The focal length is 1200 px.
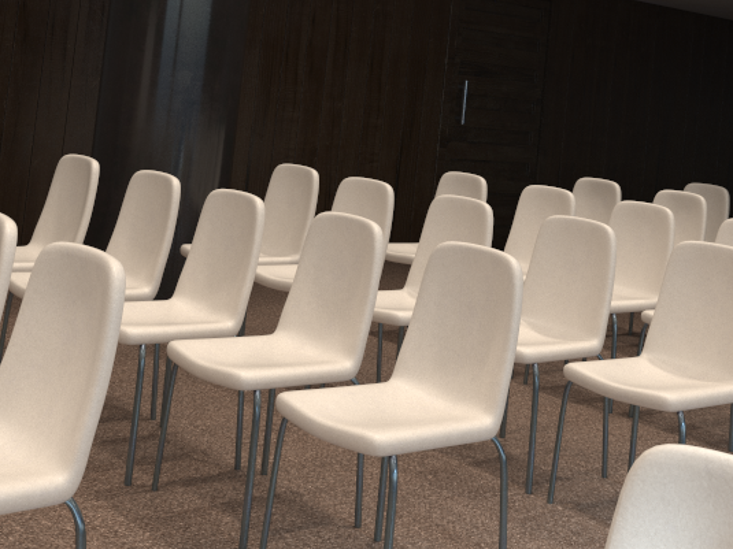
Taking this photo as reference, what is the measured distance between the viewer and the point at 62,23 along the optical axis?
7.74m

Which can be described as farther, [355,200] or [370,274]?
[355,200]

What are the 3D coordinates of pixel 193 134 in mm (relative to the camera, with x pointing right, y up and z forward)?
(-936, 744, 6512)

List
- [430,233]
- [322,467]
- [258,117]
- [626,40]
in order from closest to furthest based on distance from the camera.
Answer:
[322,467] < [430,233] < [258,117] < [626,40]

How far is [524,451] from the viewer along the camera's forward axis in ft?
15.9

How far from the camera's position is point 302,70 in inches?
358

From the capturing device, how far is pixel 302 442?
465 cm

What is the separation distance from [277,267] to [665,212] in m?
1.87

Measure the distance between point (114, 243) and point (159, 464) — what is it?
4.18ft

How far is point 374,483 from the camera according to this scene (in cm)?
429

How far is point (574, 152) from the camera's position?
11.3 metres

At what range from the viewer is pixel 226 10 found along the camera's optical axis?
649 cm

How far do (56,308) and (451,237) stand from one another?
8.70 ft

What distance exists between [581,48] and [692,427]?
20.9 ft

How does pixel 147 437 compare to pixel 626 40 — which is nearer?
pixel 147 437

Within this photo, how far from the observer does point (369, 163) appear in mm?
9694

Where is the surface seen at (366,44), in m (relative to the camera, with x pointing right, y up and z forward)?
(0.00, 1.81, 9.45)

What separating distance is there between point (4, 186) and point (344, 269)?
4.38m

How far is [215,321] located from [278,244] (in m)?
1.86

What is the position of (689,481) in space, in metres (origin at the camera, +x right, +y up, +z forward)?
(0.41, -0.25, 1.62)

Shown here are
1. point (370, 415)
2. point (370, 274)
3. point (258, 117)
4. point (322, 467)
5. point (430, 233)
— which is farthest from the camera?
point (258, 117)

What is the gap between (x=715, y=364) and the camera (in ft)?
13.8

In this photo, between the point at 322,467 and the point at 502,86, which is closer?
the point at 322,467
